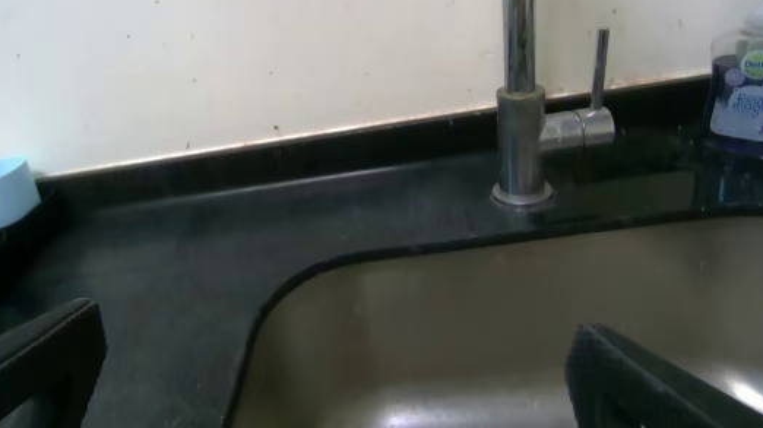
Is moving the gripper left a move away from the chrome faucet at (534, 133)?
[1] Yes
[2] No
1

So in this frame, is the thin lever at (605, 31) off to the right or the left of the gripper?
[1] left
[2] right
2

moving the gripper 10 centimeters forward: do the fingertips end up past the thin lever at (605, 31)?
[1] No
[2] Yes
1

If the gripper were moved 15 centimeters forward, would its fingertips pass beyond the chrome faucet at (534, 133)?
[1] No
[2] Yes
1

relative to the thin lever at (605, 31), is the chrome faucet at (534, 133) down or up in the photo
[1] up
[2] down
2

